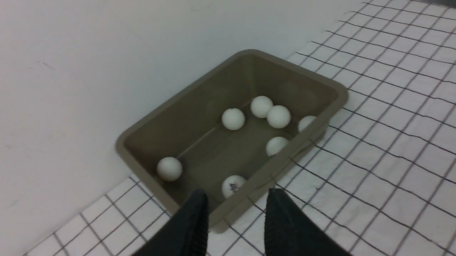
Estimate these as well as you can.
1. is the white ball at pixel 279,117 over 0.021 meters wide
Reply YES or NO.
YES.
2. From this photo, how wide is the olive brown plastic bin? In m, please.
0.204 meters.
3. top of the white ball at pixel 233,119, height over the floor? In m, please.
0.049 meters.
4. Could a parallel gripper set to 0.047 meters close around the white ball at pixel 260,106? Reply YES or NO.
YES.
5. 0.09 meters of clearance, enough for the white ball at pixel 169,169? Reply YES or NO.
YES.
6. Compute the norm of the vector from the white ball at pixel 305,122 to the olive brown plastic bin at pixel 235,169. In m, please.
0.141 meters.
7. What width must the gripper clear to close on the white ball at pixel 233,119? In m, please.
0.041 meters.
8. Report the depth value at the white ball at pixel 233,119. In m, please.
0.565 meters.
